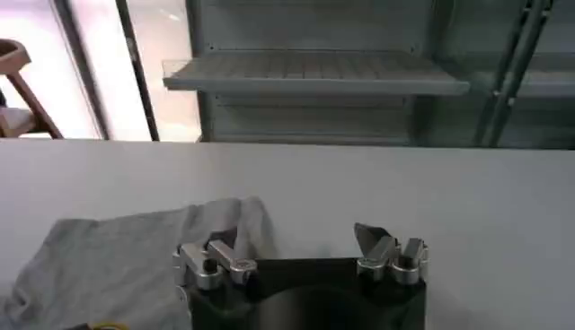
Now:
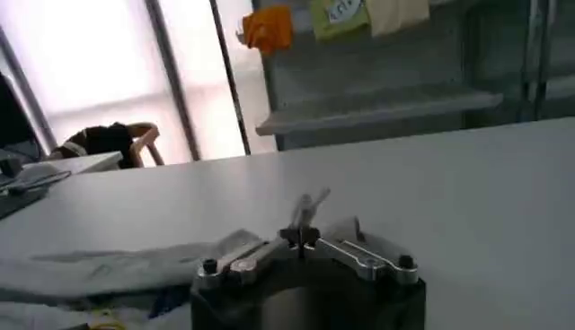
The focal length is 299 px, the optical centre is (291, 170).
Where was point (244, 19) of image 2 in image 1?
out of view
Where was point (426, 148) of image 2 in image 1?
[404, 183]
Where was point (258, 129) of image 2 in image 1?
[167, 80]
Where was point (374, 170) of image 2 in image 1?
[316, 235]
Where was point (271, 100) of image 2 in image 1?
[194, 40]
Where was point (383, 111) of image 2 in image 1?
[331, 80]
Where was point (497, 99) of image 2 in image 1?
[463, 87]
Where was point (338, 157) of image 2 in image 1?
[256, 179]
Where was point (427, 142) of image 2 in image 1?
[403, 166]
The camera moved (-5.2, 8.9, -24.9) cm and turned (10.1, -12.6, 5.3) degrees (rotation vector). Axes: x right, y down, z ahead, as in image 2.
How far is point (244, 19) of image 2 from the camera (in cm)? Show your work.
Same point in image 1: out of view, so can't triangulate
Depth by eye ≈ 110.2 cm
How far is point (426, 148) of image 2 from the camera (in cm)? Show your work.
Same point in image 1: (404, 183)
Lens distortion: small
With the camera's turn undone = (404, 183) rotated by (-10.1, 12.6, -5.3) degrees = (495, 226)
Shift in y = 226 − 148 = 78 px
Pixels from centre = 226 − 170 = 56 px
Depth = (focal length × move down − pixels from centre × move ahead) ÷ shift = (299 × 8.9 − 56 × (-24.9)) ÷ 78 = (2661.1 − (-1394.4)) ÷ 78 = 4055.5 ÷ 78 = 52.0 cm
